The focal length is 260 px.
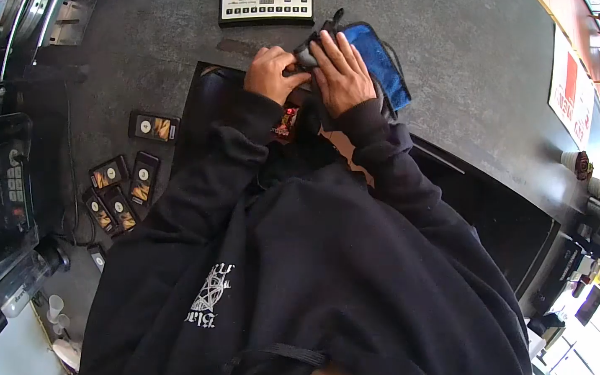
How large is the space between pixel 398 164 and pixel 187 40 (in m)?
0.381

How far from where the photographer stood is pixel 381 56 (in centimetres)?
36.1

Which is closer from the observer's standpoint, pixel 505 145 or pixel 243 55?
pixel 243 55

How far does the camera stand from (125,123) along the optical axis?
365mm

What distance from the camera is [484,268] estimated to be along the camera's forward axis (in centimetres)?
22.8

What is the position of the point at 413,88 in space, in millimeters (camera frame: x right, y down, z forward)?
(199, -173, 395)

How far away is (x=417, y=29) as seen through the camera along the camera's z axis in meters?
0.357

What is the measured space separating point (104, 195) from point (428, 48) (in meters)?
0.661

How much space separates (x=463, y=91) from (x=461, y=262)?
13.63 inches

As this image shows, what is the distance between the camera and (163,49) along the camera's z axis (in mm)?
337

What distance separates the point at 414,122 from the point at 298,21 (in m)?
0.259

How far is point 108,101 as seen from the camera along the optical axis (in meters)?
0.349

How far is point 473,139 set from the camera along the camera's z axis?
43.0cm

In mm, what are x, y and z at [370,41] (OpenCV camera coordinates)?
(114, -236, 356)

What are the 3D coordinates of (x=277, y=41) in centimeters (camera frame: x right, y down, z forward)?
(-3.5, -22.8, 35.4)

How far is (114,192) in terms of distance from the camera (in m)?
0.392

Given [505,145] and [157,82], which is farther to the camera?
[505,145]

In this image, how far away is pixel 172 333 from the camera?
159mm

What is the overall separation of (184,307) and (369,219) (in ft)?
0.630

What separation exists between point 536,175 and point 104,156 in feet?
3.335
